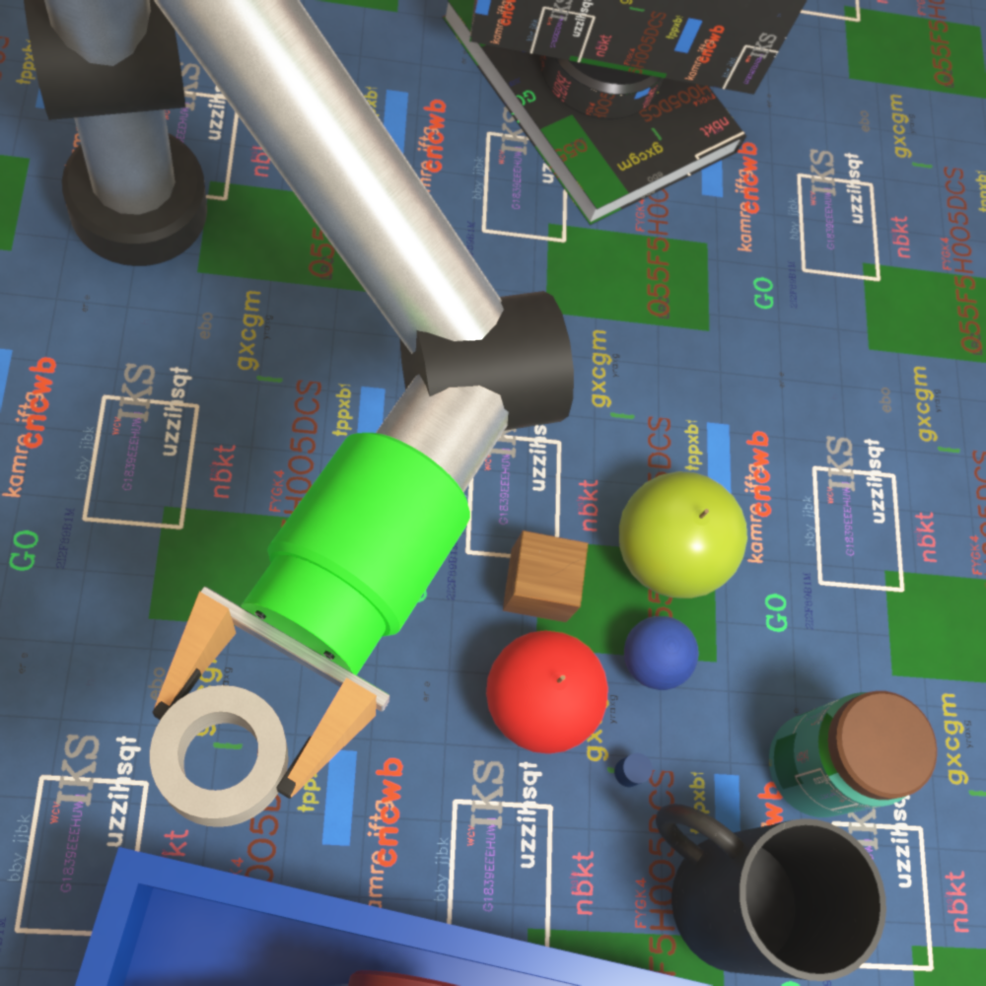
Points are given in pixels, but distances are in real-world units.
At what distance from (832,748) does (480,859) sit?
200 millimetres

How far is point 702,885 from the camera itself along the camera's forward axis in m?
0.636

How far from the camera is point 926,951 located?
0.697m

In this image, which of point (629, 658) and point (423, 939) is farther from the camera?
point (629, 658)

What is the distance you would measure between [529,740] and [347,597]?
19.3 centimetres

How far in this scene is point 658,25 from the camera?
0.759 m

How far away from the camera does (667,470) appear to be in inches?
30.37

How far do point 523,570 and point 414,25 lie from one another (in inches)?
16.22

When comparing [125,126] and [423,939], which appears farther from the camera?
[125,126]

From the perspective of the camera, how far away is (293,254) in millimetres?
780

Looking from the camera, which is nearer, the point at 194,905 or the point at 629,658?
the point at 194,905

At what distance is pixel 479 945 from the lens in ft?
1.929

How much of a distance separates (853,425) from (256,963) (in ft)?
1.616

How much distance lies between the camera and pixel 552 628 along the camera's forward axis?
0.725m

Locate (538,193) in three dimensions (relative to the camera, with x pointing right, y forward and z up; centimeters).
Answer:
(3.1, 82.5, 20.2)

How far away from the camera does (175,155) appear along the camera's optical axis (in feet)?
2.462

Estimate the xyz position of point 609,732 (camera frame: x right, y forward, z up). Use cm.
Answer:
(6.8, 71.0, -13.9)

